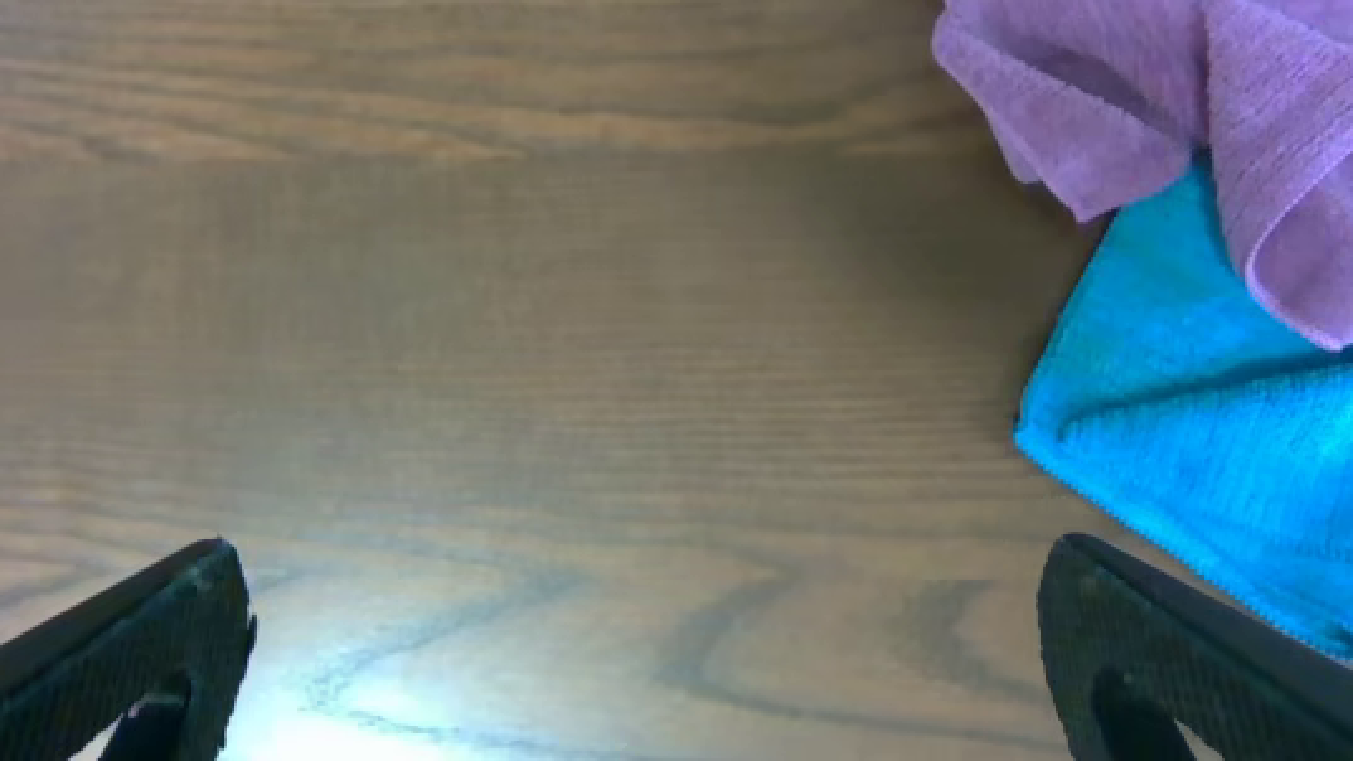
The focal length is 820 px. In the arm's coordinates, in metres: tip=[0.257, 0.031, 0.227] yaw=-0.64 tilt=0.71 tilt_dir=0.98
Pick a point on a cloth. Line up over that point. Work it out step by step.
Cloth: at (1248, 442)
Spot straight below the gripper: (659, 558)
Error right in the image: about 0.225 m
Error up in the image: about 0.044 m
Image right, in the arm's axes = (cos(yaw), sin(yaw)) = (cos(-0.64), sin(-0.64)) = (0.802, -0.597)
Image up, in the arm's axes = (-sin(yaw), cos(yaw)) = (0.597, 0.802)
Move = error right * image right + error up * image up = 0.225 * (0.802, -0.597) + 0.044 * (0.597, 0.802) = (0.207, -0.099) m
New position = tip + move = (0.257, 0.031) + (0.207, -0.099) = (0.464, -0.068) m
Length of the move = sqrt(0.207^2 + (-0.099)^2) = 0.229 m
Already lined up (within 0.02 m)? 0.229 >= 0.02, so no
